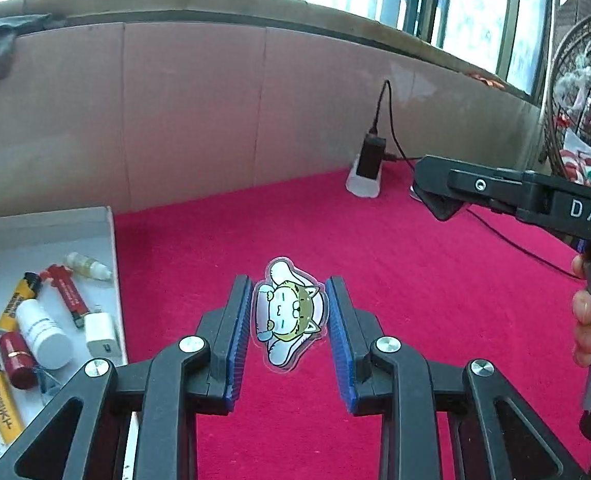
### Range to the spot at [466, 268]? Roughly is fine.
Looks like 39 centimetres.

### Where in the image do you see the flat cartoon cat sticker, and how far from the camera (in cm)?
[289, 319], 11 centimetres

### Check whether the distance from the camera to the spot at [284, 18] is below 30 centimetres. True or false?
false

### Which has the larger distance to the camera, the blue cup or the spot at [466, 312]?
I can't see the blue cup here.

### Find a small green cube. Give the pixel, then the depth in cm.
I can't answer that: there isn't a small green cube in the photo.

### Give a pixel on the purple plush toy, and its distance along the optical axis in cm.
I don't see a purple plush toy.

